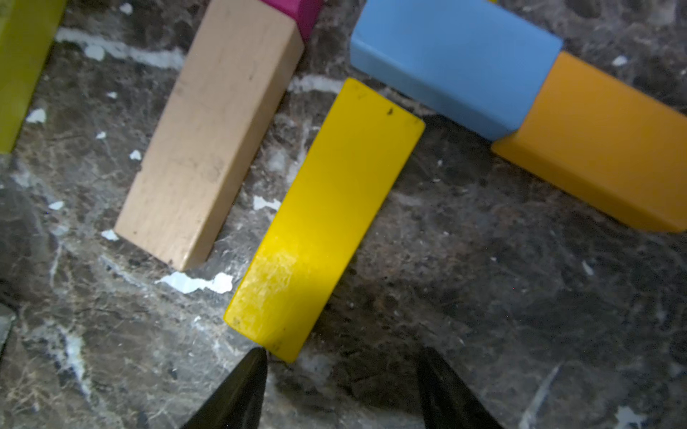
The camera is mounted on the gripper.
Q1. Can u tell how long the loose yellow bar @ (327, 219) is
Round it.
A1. 9 cm

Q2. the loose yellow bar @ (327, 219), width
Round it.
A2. 3 cm

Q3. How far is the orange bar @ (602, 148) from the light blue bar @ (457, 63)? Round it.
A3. 5 cm

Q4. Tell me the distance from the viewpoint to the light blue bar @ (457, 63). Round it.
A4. 8 cm

